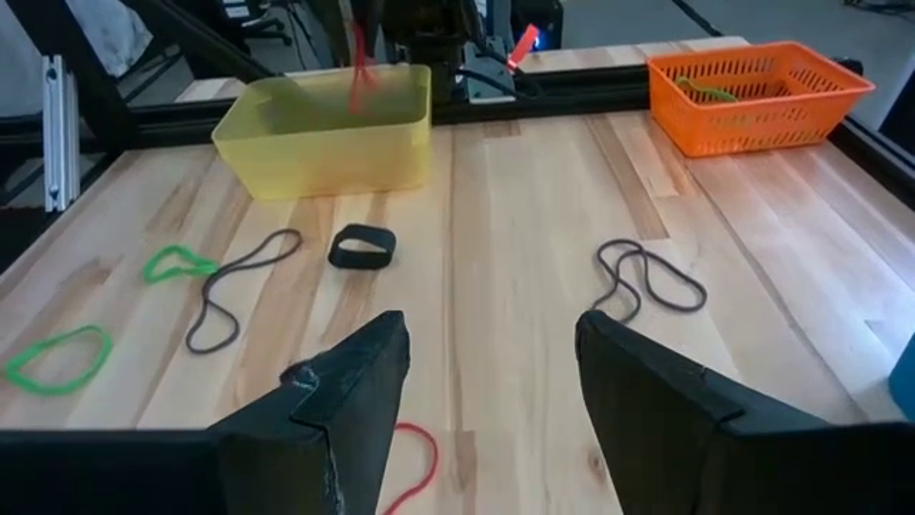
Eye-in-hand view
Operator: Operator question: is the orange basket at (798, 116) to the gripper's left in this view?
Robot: Nope
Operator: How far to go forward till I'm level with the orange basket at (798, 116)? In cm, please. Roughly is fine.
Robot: 31 cm
